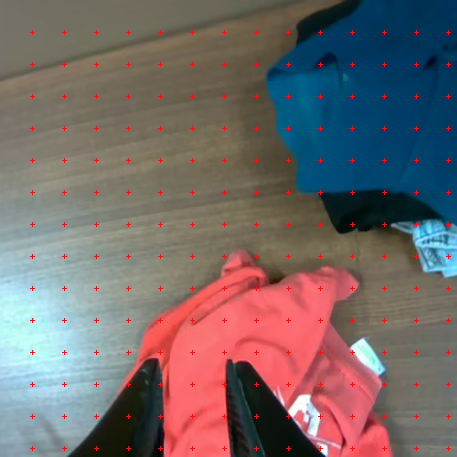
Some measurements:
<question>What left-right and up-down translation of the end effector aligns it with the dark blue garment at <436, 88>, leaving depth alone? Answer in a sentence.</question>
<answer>It needs 0.184m to the right and 0.037m up.</answer>
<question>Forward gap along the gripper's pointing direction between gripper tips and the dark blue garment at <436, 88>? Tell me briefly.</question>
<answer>0.273m or so.</answer>
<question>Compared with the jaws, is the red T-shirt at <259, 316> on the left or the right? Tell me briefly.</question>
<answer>Right.</answer>
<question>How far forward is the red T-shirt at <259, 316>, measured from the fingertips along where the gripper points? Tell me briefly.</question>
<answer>Approximately 0.199m.</answer>
